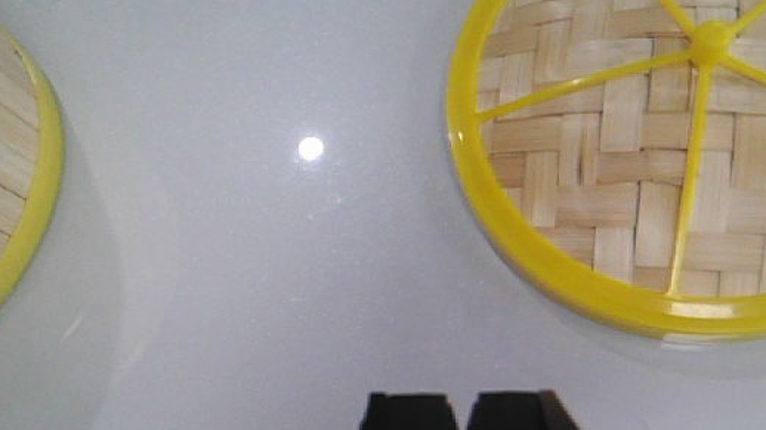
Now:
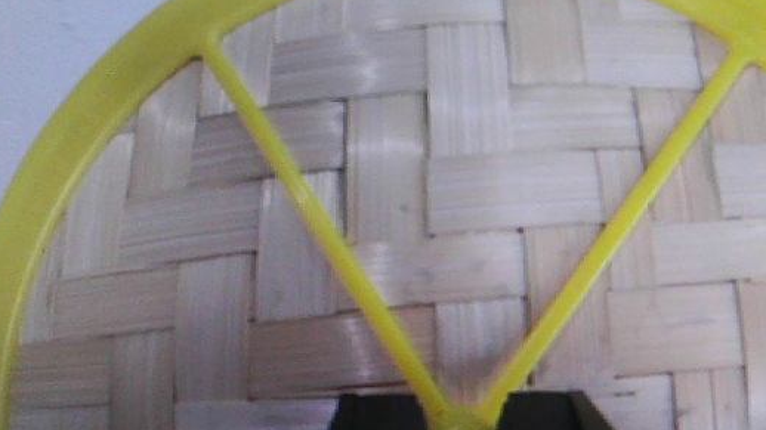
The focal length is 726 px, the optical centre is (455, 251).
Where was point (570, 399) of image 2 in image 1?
on the gripper
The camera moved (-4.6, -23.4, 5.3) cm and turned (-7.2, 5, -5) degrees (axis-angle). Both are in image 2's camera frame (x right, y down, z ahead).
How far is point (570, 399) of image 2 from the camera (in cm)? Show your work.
Match in image 1: it moves with the camera, so can't triangulate
Depth by eye ≈ 10.8 cm
